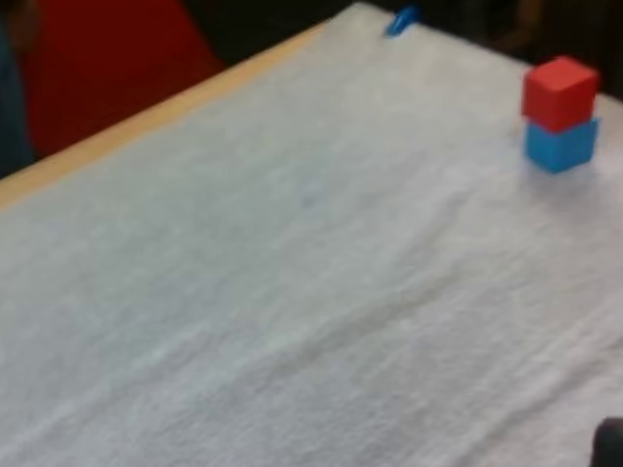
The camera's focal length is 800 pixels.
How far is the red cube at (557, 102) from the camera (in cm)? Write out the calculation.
Real size ≈ 6.0 cm
Edge pixels: (551, 131), (567, 57)
Apparent size = sqrt((567 - 551)^2 + (131 - 57)^2) = 76 px
Depth = focal length * real size / apparent size = 800 * 6.0 / 76 = 63.2 cm
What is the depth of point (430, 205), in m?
0.650
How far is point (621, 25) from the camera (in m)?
1.555
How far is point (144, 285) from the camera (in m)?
0.621
